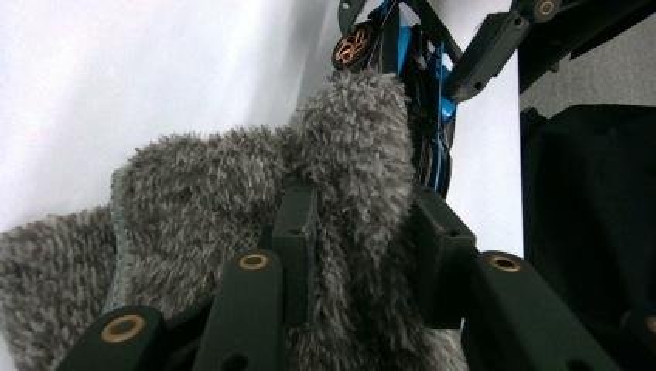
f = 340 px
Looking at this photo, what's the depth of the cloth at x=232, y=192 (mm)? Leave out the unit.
99
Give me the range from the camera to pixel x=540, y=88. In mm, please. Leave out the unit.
1191
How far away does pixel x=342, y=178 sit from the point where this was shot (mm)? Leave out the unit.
92
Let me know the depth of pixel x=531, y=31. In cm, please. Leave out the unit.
39.8
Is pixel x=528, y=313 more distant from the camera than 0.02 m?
yes
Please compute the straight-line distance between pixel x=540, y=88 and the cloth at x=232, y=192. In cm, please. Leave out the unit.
139.0
